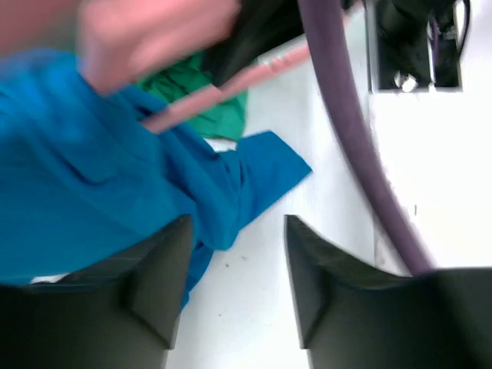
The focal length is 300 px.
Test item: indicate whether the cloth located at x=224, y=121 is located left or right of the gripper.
left
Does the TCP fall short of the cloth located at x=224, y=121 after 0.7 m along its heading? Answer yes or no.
no
